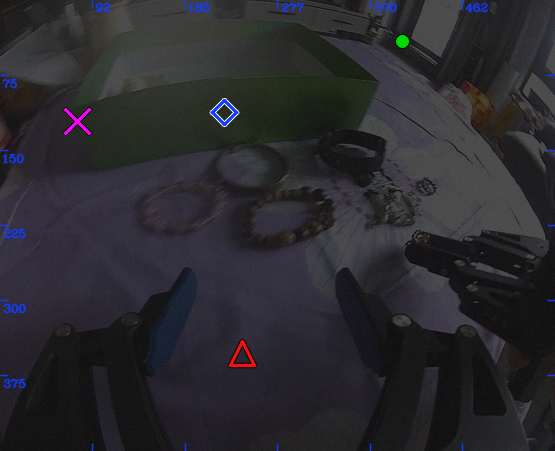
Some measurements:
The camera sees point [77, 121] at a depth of 127 millimetres.
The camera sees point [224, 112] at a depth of 180 millimetres.
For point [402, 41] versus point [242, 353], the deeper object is point [402, 41].
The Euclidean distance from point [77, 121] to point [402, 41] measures 3169 millimetres.
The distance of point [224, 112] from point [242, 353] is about 175 millimetres.
